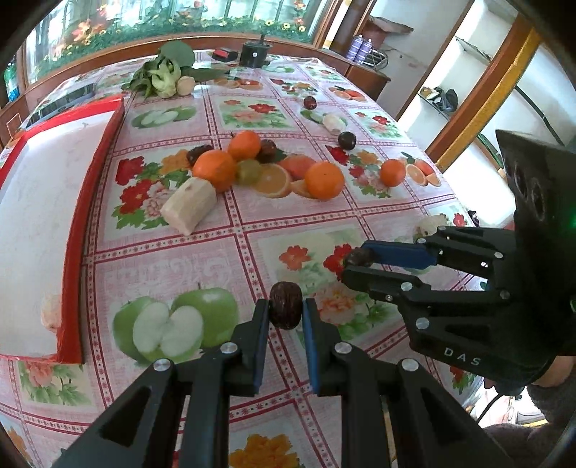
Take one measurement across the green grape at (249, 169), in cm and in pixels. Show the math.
Actual span ~ 2.3 cm
Edge pixels: (248, 186), (250, 159)
Span in the image = sqrt((250 - 248)**2 + (186 - 159)**2) = 27 px
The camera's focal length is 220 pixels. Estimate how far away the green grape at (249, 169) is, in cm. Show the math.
Depth = focal length * actual span / span in the image = 220 * 2.3 / 27 = 18.7 cm
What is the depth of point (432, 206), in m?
0.264
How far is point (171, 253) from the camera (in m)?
0.142
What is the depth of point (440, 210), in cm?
26.5
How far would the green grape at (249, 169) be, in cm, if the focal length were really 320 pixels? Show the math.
Depth = focal length * actual span / span in the image = 320 * 2.3 / 27 = 27.3 cm
